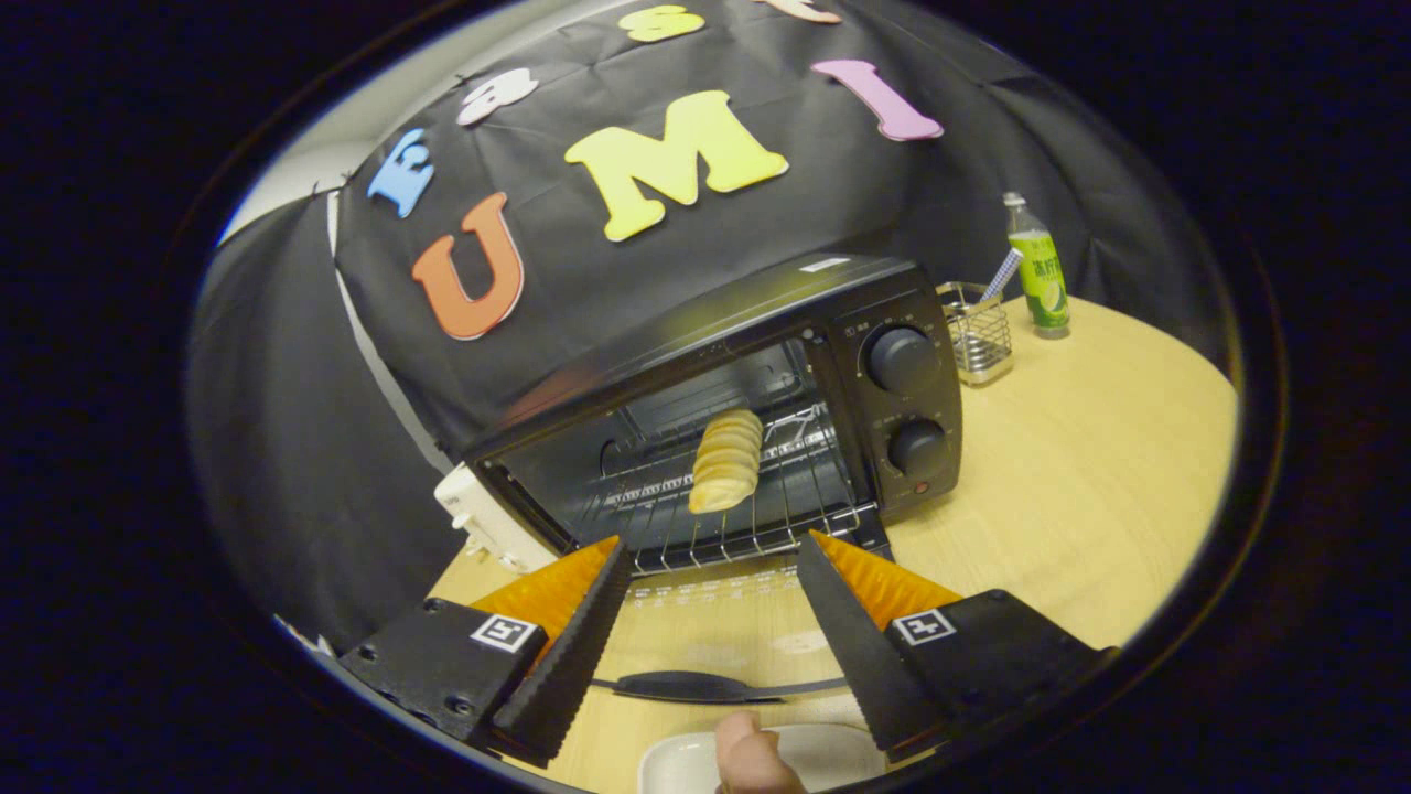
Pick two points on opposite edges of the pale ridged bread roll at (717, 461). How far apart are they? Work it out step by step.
Actual span ≈ 4.5 cm
Edges: (694, 459), (759, 466)
Span in the image = sqrt((759 - 694)^2 + (466 - 459)^2) = 65 px
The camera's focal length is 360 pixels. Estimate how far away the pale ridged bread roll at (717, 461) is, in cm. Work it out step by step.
Distance from the camera = focal length * actual span / span in the image = 360 * 4.5 / 65 = 24.9 cm
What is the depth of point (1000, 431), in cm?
24.1
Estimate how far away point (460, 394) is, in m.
0.68
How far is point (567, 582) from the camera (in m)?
0.10
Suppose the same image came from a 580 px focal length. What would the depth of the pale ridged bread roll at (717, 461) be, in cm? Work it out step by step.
Distance from the camera = focal length * actual span / span in the image = 580 * 4.5 / 65 = 40.2 cm
